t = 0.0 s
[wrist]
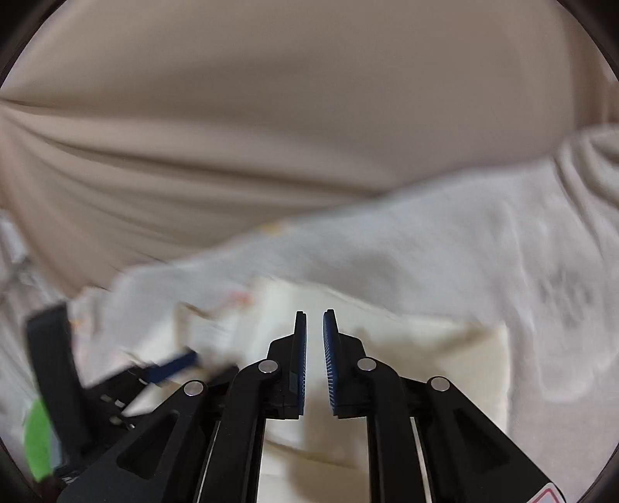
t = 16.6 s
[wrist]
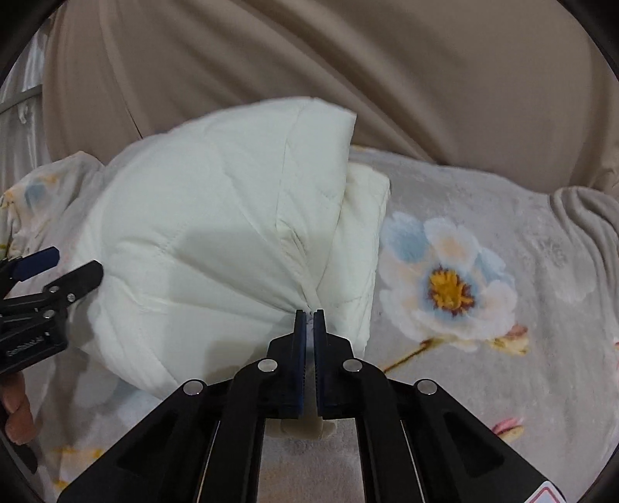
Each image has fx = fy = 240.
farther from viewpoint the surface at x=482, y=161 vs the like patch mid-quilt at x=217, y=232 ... the surface at x=482, y=161
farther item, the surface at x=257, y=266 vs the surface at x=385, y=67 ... the surface at x=385, y=67
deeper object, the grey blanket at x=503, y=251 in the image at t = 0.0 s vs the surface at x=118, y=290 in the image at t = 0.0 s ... the surface at x=118, y=290 in the image at t = 0.0 s
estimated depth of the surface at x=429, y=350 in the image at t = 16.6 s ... 139 millimeters
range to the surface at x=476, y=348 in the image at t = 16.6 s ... 134 millimeters
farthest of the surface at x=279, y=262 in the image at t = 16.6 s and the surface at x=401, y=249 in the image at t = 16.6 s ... the surface at x=401, y=249 in the image at t = 16.6 s
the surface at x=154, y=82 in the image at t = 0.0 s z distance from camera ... 165 millimeters
